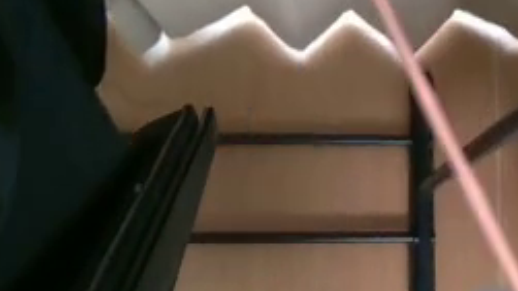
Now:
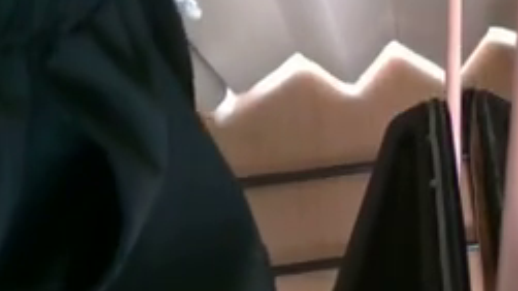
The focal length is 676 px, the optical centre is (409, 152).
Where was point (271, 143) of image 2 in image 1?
[204, 100]
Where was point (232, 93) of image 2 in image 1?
[166, 37]
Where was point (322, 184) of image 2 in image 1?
[258, 151]
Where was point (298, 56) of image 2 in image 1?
[245, 10]
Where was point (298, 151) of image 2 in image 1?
[232, 113]
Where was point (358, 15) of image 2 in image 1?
out of view
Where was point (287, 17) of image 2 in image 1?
out of view
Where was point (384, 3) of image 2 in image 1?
out of view
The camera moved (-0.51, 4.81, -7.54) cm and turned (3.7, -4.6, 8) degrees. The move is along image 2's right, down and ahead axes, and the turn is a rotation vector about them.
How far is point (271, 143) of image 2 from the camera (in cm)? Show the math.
In image 1: (204, 100)
Lens distortion: small
Without the rotation = (204, 100) rotated by (-3.7, 4.6, -8) degrees = (260, 169)
Disparity in y = 169 - 143 = 26 px
Pixels from centre = 169 - 152 = 17 px
Depth = (focal length × move down - pixels from centre × move ahead) / disparity = (676 × 4.81 - 17 × (-7.54)) / 26 = (3251.56 - (-128.18)) / 26 = 3379.74 / 26 = 130.0 cm
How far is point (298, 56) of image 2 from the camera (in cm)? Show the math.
In image 1: (245, 10)
Lens distortion: small
Without the rotation = (245, 10) rotated by (-3.7, 4.6, -8) degrees = (288, 77)
Disparity in y = 77 - 56 = 21 px
Pixels from centre = 77 - 152 = -75 px
Depth = (focal length × move down - pixels from centre × move ahead) / disparity = (676 × 4.81 - (-75) × (-7.54)) / 21 = (3251.56 - 565.5) / 21 = 2686.06 / 21 = 127.9 cm
